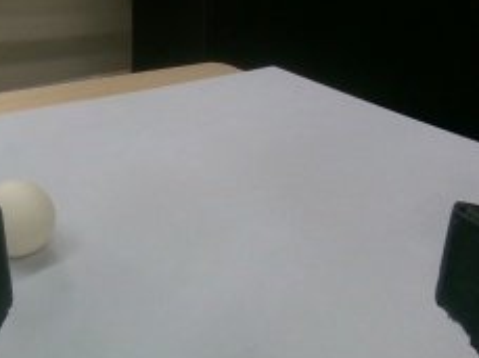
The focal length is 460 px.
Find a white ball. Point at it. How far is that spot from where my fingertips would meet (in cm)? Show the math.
Where the fingertips would meet: pixel (216, 223), depth ≈ 11.4 cm
White ball: pixel (21, 197), depth ≈ 23.0 cm
Forward = object depth − fingertip depth = 23.0 − 11.4 = 11.6 cm
Right of the fingertips ≈ -8.9 cm
Down from the fingertips ≈ -0.5 cm
Straight-line distance = √(forward² + right² + down²) = √(11.6² + (-8.9)² + (-0.5)²) = 14.6 cm
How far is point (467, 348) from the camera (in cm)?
22.3
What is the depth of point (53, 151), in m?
0.344
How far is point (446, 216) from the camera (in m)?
0.329
